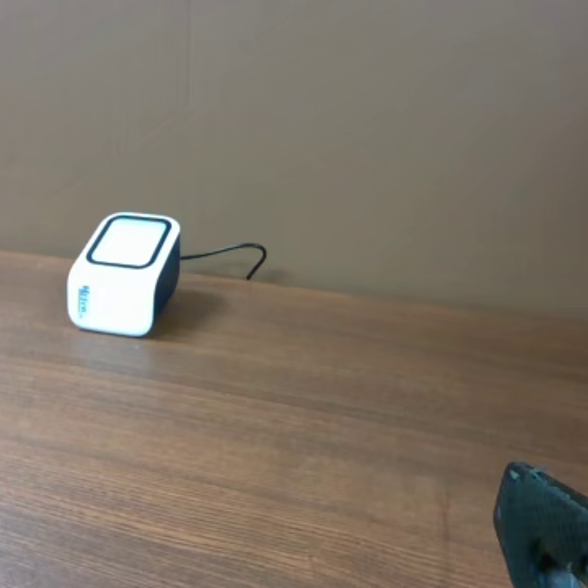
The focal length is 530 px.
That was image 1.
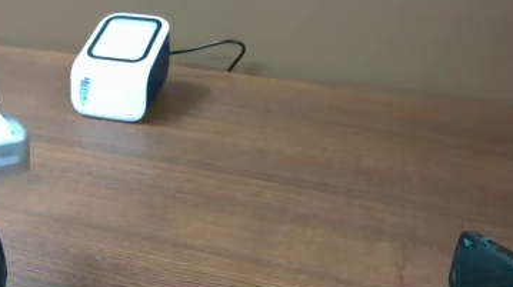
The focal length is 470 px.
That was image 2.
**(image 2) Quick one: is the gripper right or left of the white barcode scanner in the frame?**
right

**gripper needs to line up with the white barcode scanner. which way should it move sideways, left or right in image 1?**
left

